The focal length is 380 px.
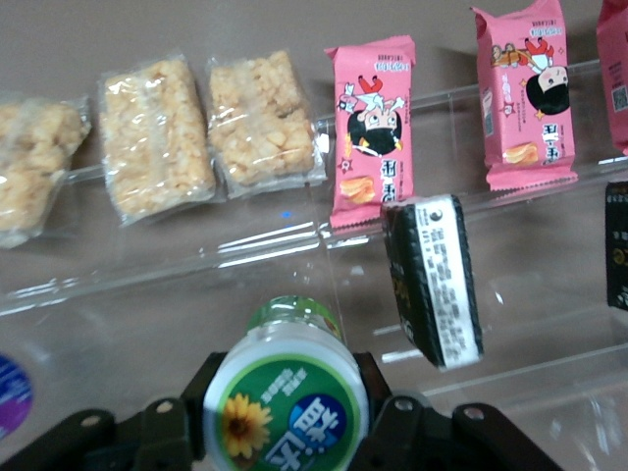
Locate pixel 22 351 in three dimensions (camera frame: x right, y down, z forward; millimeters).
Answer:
(-231, 90, 292)

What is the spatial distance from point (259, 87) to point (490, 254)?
21.9 centimetres

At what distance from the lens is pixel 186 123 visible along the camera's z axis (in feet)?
0.821

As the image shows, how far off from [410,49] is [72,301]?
30.8 centimetres

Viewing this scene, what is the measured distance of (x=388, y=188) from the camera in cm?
23.7

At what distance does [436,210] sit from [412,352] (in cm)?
18.0

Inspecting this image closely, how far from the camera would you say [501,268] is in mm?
306

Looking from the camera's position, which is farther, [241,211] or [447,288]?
[241,211]

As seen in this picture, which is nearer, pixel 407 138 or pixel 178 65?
pixel 407 138

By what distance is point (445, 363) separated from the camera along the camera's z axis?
0.541ft

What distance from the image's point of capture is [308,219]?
11.62 inches

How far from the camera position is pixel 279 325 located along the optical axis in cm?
13.1

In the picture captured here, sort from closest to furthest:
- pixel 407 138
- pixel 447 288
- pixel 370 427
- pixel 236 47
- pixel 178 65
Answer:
pixel 370 427, pixel 447 288, pixel 407 138, pixel 178 65, pixel 236 47

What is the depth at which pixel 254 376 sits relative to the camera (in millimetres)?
116

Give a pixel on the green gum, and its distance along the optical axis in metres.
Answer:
(287, 398), 0.117 metres

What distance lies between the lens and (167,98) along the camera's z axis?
257mm

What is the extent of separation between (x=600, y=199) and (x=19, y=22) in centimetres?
47.4

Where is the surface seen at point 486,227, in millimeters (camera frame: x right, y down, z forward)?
(135, -7, 304)
